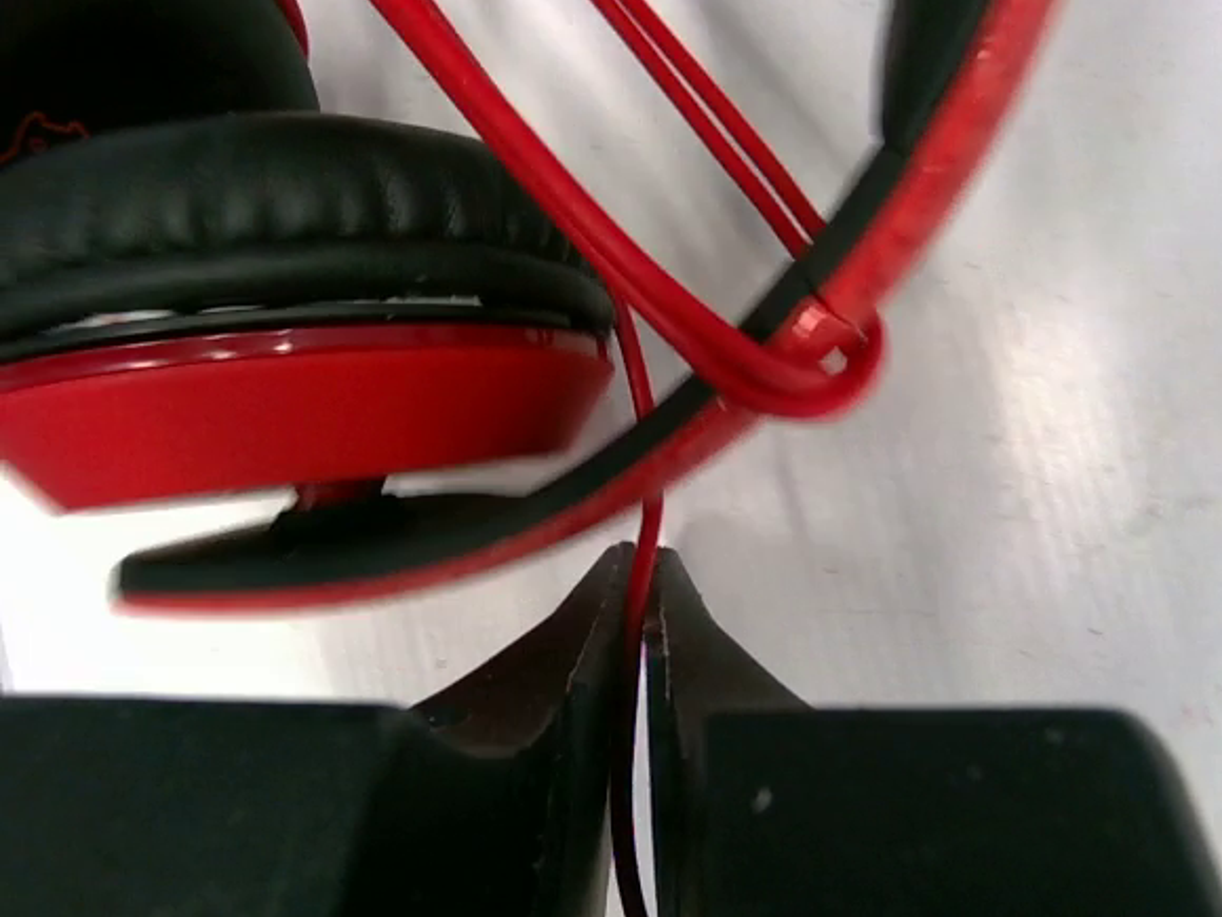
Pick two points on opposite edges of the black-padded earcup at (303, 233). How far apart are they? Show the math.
Actual span ≈ 2.0 cm
Edge pixels: (301, 114), (305, 301)
Span in pixels = √((305 - 301)² + (301 - 114)²) = 187 px
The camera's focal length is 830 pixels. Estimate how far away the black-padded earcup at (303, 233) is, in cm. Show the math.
Depth = focal length · actual span / span in pixels = 830 · 2.0 / 187 = 8.9 cm
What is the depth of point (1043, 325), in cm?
14.6
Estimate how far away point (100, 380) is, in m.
0.08
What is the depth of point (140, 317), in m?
0.08
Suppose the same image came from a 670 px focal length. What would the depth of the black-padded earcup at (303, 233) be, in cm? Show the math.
Depth = focal length · actual span / span in pixels = 670 · 2.0 / 187 = 7.2 cm
